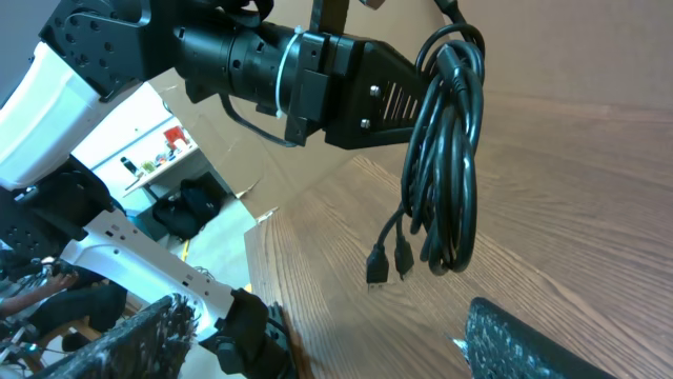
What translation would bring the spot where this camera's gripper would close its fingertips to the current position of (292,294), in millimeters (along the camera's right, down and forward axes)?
(-82, 178, 590)

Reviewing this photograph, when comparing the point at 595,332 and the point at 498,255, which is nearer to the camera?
the point at 595,332

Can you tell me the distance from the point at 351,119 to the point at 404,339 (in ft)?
1.247

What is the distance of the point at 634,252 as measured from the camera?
416 millimetres

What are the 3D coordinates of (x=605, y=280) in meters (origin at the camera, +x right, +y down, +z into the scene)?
(0.327, 0.112, 0.407)

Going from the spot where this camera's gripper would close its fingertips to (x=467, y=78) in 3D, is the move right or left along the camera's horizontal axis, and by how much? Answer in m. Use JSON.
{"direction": "right", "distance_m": 0.060}

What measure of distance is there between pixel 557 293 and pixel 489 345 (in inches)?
16.94

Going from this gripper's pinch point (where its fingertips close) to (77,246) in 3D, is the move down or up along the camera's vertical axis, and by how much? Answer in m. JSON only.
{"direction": "down", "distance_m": 0.030}

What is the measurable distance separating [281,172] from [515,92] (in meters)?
0.677

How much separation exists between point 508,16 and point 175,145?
3577 mm

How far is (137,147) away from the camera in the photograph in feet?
11.697

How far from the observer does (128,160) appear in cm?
358.0

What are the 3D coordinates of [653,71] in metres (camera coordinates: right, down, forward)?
(0.525, -0.191, 0.556)

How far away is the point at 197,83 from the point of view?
249 millimetres

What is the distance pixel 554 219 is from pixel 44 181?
0.659 metres

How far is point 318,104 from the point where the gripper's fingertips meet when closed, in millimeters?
130

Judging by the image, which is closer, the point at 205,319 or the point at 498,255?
the point at 205,319

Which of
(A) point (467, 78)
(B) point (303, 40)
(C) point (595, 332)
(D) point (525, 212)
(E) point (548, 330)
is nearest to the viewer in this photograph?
(A) point (467, 78)

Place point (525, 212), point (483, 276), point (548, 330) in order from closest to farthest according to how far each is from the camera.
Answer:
point (548, 330) < point (483, 276) < point (525, 212)

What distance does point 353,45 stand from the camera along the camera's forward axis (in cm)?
18.3

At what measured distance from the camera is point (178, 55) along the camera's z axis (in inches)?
9.34

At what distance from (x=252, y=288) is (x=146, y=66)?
631 mm

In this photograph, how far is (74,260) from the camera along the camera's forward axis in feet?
1.243

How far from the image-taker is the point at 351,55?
18.4cm

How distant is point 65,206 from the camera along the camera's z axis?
36.0 centimetres

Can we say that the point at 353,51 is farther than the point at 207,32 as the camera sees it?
No

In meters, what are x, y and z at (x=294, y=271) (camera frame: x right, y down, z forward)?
(-0.084, 0.181, 0.743)
